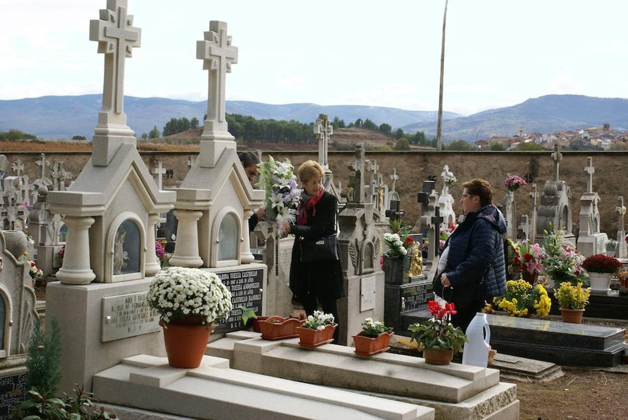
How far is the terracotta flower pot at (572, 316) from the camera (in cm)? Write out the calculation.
Opposite edges: (559, 310), (584, 310)
Physical size ≈ 32.8 cm
Apparent size = 584 − 559 = 25 px
Focal length ≈ 810 px
Depth = focal length × physical size ÷ apparent size = 810 × 32.8 ÷ 25 = 1062.7 cm
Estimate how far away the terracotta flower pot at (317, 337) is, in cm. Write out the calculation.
Opposite edges: (298, 329), (337, 327)
Physical size ≈ 33.0 cm
Apparent size = √((337 − 298)² + (329 − 327)²) = 39 px
Depth = focal length × physical size ÷ apparent size = 810 × 33.0 ÷ 39 = 685.4 cm
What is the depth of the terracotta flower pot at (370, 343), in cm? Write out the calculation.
Opposite edges: (352, 337), (393, 334)
Physical size ≈ 32.6 cm
Apparent size = √((393 − 352)² + (337 − 334)²) = 41 px
Depth = focal length × physical size ÷ apparent size = 810 × 32.6 ÷ 41 = 644.0 cm
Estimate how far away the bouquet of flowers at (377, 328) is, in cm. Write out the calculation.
Opposite edges: (361, 323), (392, 332)
Physical size ≈ 26.2 cm
Apparent size = √((392 − 361)² + (332 − 323)²) = 32 px
Depth = focal length × physical size ÷ apparent size = 810 × 26.2 ÷ 32 = 663.2 cm
